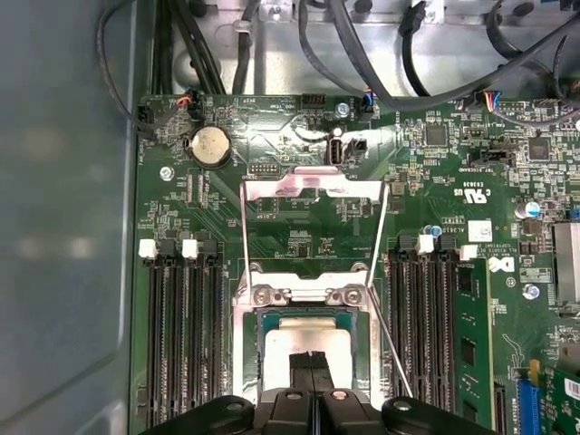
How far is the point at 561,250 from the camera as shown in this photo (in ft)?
0.618

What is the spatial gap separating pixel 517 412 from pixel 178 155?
0.736 ft

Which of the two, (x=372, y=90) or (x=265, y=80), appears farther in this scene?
(x=265, y=80)

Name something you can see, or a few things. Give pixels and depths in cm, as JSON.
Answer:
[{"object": "socket", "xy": [250, 294], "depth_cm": 18.3}]

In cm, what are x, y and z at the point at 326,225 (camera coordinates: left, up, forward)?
(-2.0, -0.2, 19.2)

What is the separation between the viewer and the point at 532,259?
0.636ft

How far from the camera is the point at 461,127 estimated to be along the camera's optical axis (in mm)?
199

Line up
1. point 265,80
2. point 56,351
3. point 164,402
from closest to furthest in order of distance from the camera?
point 56,351 → point 164,402 → point 265,80

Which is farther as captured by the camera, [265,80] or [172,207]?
[265,80]

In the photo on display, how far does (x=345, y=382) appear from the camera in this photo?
0.578 feet

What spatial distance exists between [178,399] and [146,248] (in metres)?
0.079

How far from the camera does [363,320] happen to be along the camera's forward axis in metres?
0.187

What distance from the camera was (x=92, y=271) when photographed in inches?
5.96

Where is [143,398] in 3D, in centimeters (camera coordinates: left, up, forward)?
(7.3, -9.0, 18.1)

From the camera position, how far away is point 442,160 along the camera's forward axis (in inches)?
7.75

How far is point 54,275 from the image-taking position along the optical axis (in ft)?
0.409

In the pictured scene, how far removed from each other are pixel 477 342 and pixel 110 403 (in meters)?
0.174

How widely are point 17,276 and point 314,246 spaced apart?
127 millimetres
